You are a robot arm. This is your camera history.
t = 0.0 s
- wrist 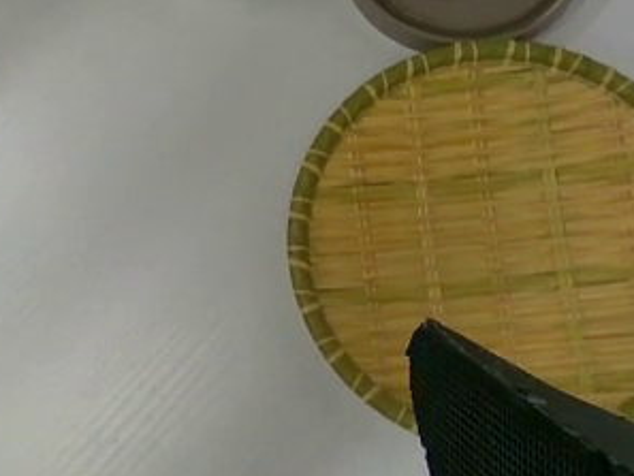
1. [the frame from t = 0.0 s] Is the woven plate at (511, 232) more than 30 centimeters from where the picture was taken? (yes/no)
Yes
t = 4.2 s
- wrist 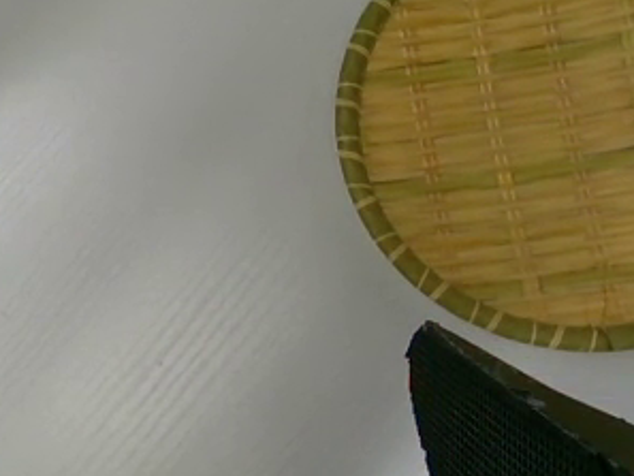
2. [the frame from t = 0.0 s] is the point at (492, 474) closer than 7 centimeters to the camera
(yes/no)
No
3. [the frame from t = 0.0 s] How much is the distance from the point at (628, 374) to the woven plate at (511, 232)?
Straight line: 7.4 centimeters.
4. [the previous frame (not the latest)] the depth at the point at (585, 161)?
I'd say 38.5 centimeters.
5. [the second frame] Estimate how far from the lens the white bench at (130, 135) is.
It's roughly 36.2 centimeters from the lens.
